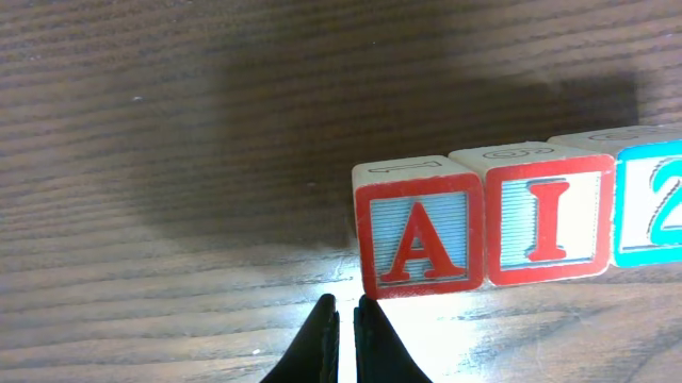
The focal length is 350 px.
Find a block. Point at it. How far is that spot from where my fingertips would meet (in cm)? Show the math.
Where the fingertips would meet: at (339, 314), depth ≈ 9.5 cm
Block: at (418, 195), depth ≈ 7.9 cm
Ahead = object depth − fingertip depth = 7.9 − 9.5 = -1.6 cm
Right of the fingertips ≈ 1.8 cm
Down from the fingertips ≈ -3.3 cm
Straight-line distance = √(ahead² + right² + down²) = √((-1.6)² + 1.8² + (-3.3)²) = 4.1 cm
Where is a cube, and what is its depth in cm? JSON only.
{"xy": [645, 147], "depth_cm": 7.7}
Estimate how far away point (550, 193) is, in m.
0.079
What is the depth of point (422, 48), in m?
0.101
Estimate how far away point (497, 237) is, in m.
0.082
